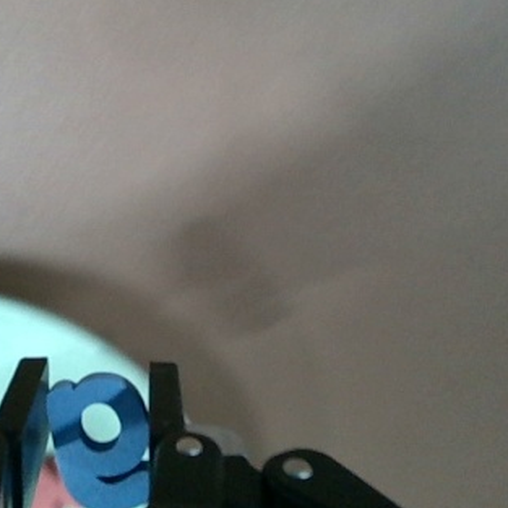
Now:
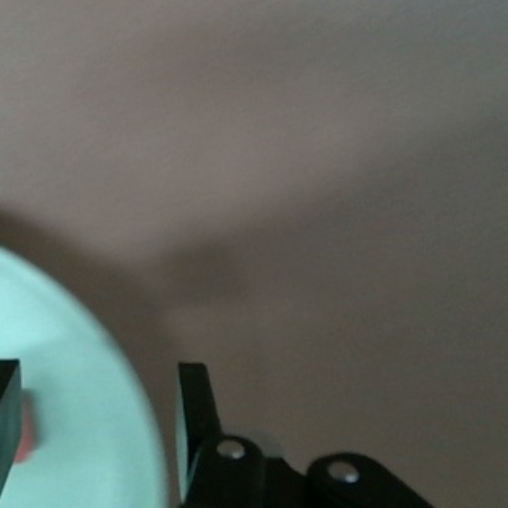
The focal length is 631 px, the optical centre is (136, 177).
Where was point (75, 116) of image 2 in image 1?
[68, 151]
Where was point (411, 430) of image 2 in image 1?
[483, 411]
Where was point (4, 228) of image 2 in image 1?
[20, 275]
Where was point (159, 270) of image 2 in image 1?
[185, 290]
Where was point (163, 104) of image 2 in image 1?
[154, 122]
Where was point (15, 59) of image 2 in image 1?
out of view
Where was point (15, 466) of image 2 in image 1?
[79, 506]
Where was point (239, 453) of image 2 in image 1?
on the gripper
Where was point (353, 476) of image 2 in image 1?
on the gripper
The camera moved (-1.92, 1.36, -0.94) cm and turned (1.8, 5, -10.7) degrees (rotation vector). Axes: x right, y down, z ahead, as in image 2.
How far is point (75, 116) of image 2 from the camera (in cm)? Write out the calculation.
Match in image 1: (68, 151)
Lens distortion: small
Corrected for the turn = (68, 151) rotated by (-1.8, -5, 10.7) degrees = (16, 153)
Shift in x = 16 - 75 = -59 px
Pixels from centre = 16 - 136 = -120 px
Depth = (focal length * move right - pixels from centre * move ahead) / shift = (631 * (-1.92) - (-120) * (-0.94)) / (-59) = (-1211.52 - 112.8) / (-59) = -1324.32 / (-59) = 22.4 cm
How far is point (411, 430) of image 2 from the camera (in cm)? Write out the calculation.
Match in image 1: (483, 411)
Lens distortion: small
Corrected for the turn = (483, 411) rotated by (-1.8, -5, 10.7) degrees = (370, 478)
Shift in y = 478 - 430 = 48 px
Pixels from centre = 478 - 177 = 301 px
Depth = (focal length * move down - pixels from centre * move ahead) / shift = (631 * 1.36 - 301 * (-0.94)) / 48 = (858.16 - (-282.94)) / 48 = 1141.1 / 48 = 23.8 cm
